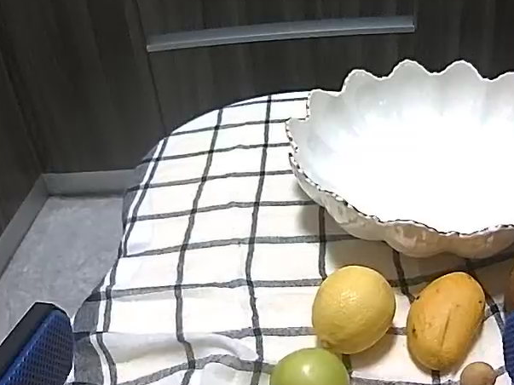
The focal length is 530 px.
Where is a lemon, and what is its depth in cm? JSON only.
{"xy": [353, 303], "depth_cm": 32.7}
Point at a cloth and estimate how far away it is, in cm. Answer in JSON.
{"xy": [225, 254], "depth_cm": 44.6}
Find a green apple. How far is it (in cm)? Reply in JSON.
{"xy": [310, 384], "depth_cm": 28.2}
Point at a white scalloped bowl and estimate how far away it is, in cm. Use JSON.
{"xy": [424, 161], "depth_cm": 52.8}
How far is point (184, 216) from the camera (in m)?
0.495
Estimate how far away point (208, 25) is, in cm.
109.9
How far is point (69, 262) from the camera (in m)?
1.157
